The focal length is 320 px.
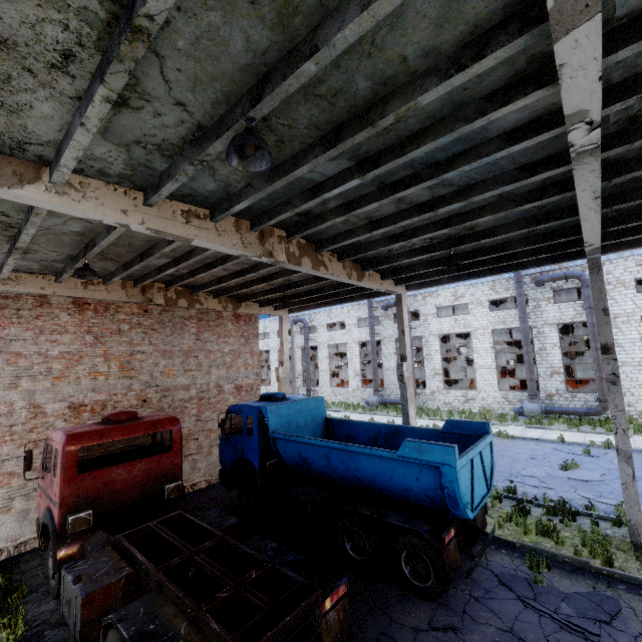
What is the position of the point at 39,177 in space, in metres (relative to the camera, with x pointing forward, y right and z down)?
(4.55, -3.99, -2.04)

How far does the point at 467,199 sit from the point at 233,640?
7971mm

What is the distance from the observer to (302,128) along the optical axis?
14.5 feet

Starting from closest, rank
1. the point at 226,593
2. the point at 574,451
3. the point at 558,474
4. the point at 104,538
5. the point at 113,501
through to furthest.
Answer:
the point at 226,593 → the point at 104,538 → the point at 113,501 → the point at 558,474 → the point at 574,451

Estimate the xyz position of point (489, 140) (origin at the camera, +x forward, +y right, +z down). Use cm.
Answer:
(511, 268, -287)

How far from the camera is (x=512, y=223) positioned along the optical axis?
7.83 metres

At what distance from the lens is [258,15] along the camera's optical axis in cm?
285

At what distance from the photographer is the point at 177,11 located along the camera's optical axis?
2.75m

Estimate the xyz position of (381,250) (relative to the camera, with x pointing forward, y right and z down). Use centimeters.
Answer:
(887, 168, -195)

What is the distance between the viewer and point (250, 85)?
3611 mm

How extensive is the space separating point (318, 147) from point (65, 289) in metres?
10.0

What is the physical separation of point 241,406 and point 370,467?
5251 mm

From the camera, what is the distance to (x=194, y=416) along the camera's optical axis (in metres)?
13.8

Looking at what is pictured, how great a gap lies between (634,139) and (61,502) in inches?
504

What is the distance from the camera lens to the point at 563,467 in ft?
44.2

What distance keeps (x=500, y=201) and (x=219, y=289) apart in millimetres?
10820

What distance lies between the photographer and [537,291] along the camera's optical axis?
82.3ft

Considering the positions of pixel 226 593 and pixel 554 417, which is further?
pixel 554 417

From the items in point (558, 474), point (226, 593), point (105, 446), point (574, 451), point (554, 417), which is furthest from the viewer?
point (554, 417)

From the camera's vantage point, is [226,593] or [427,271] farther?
[427,271]

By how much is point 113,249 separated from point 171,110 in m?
5.87

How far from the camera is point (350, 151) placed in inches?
201

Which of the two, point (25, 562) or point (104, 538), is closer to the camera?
point (104, 538)
